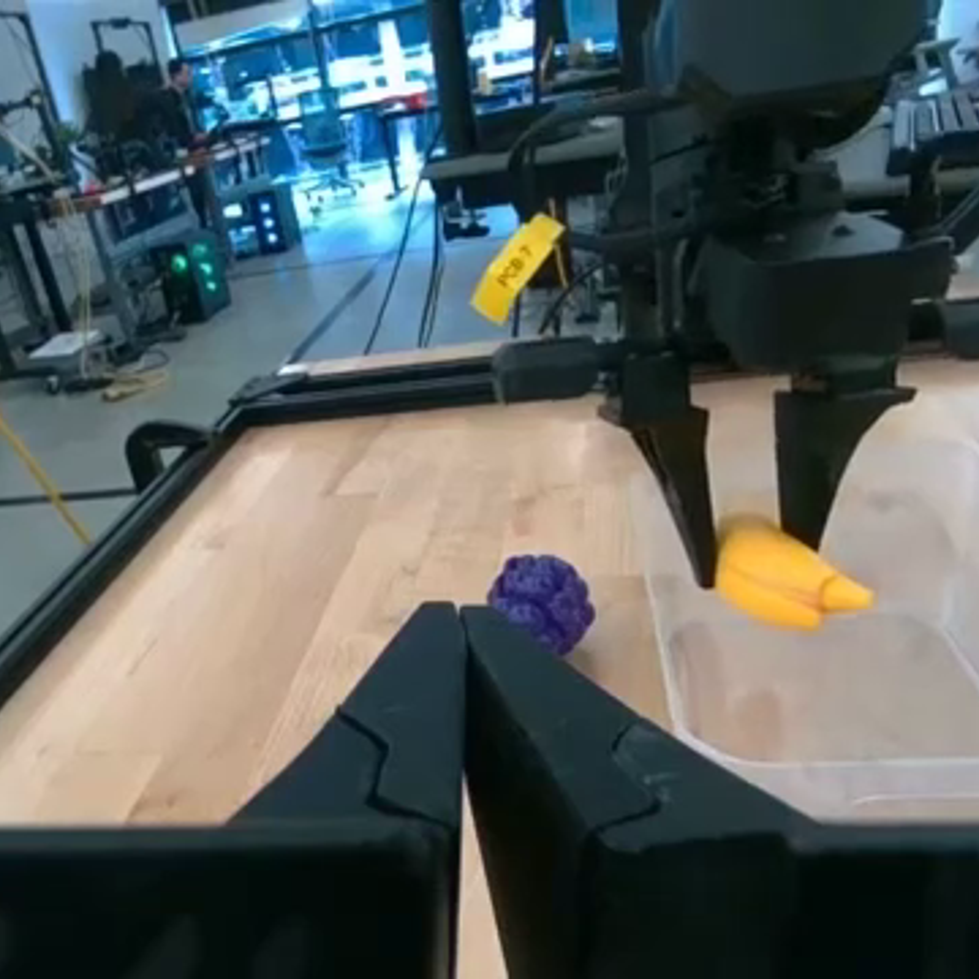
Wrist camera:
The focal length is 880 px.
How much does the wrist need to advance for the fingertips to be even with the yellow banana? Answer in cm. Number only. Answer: 17.7
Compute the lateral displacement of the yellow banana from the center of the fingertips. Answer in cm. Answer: right 12.4
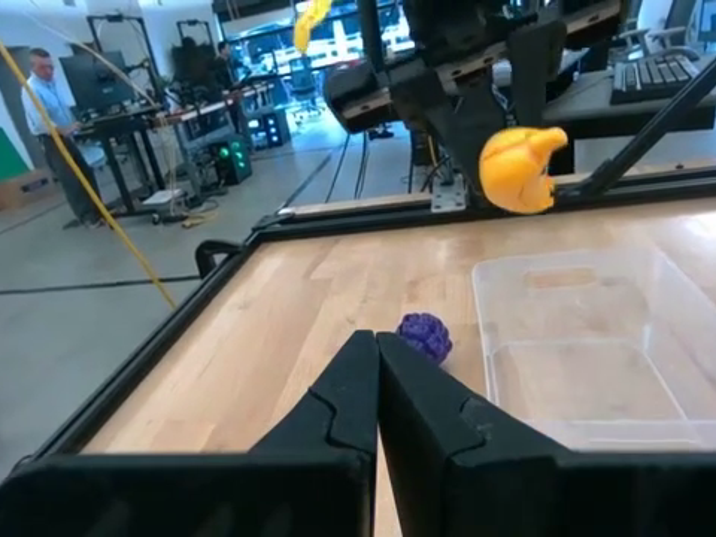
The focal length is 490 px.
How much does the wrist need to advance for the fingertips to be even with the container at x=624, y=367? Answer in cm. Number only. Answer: 22.5
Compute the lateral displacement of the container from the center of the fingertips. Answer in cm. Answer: right 21.0
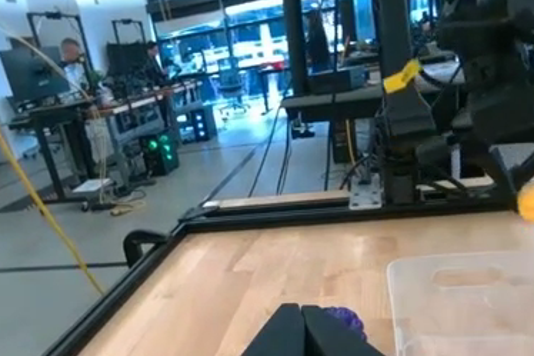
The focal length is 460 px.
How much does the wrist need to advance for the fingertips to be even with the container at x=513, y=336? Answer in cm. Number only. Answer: 25.8
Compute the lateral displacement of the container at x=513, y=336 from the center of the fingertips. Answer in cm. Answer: right 20.9
